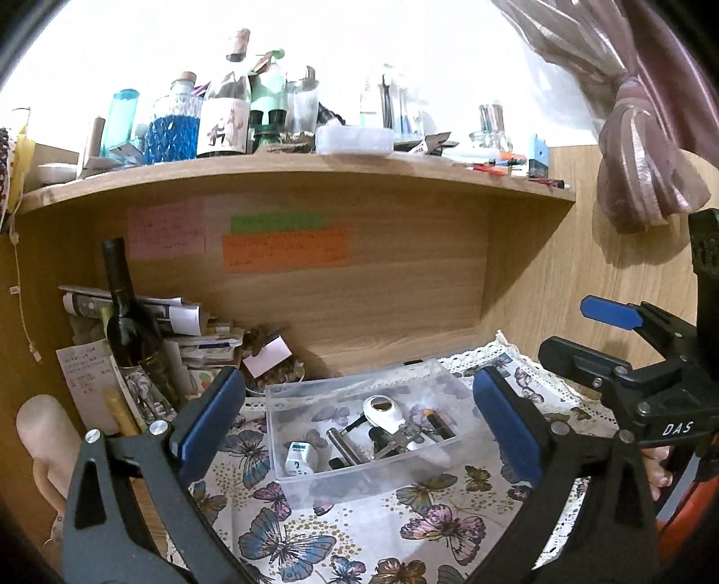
Checking the point at (394, 148) against the point at (589, 249), the farther from the camera turns out to be the point at (589, 249).
The picture puts the point at (347, 349) at a depth of 51.9cm.
From the lens, the point at (254, 399) is about 36.2cm away.
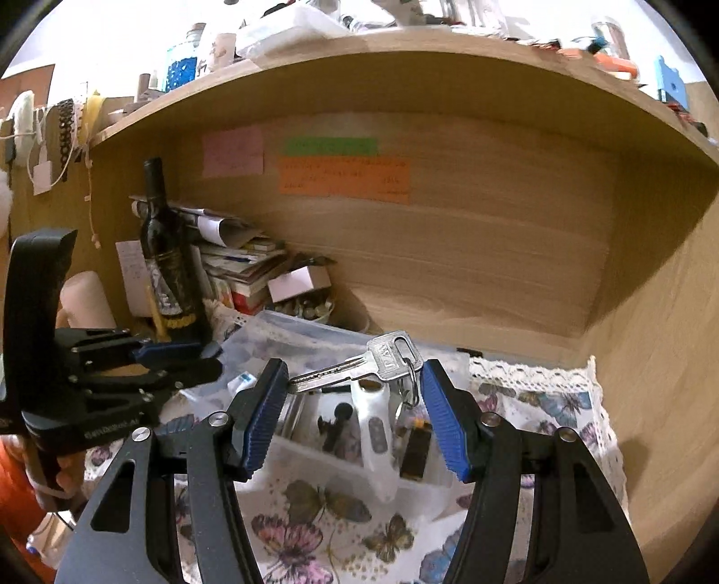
Checking the point at (217, 285) against the point at (433, 120), the farther from the camera turns out to be the point at (217, 285).
The picture puts the point at (387, 165) at a depth of 34.5cm.
From the lens, the point at (133, 233) is about 37.8cm away.
